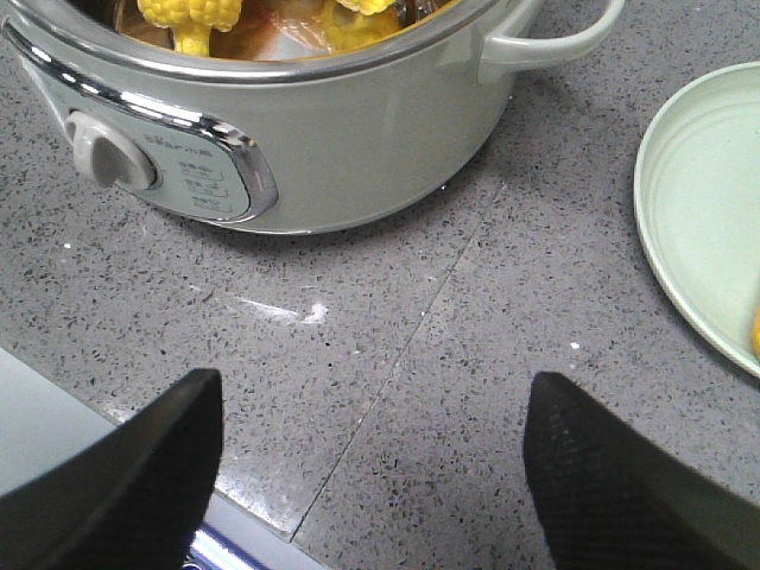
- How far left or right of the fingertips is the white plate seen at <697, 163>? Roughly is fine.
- 18 cm right
